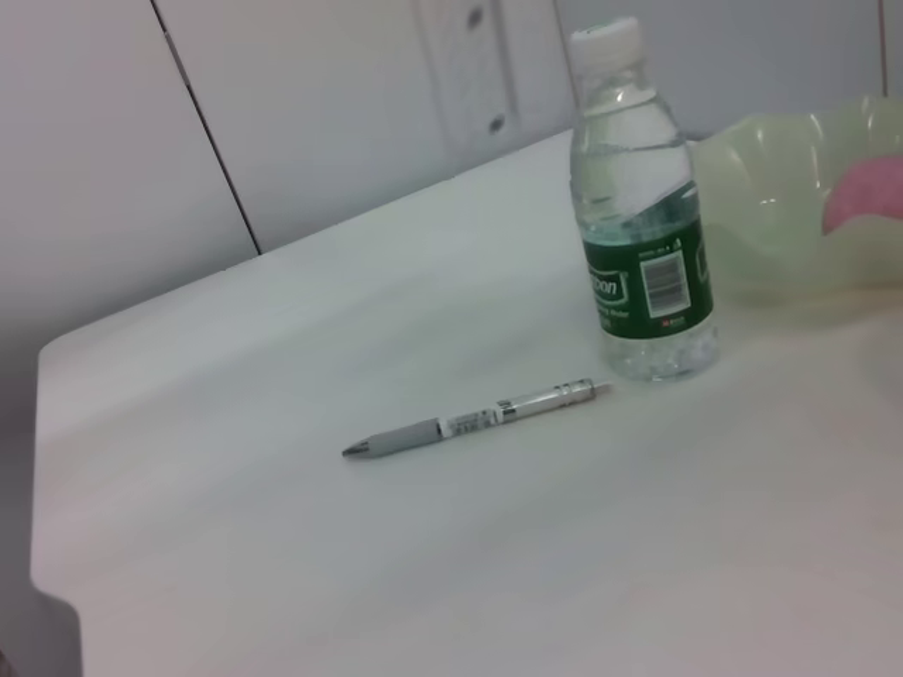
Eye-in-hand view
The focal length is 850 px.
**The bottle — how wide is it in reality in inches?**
2.3

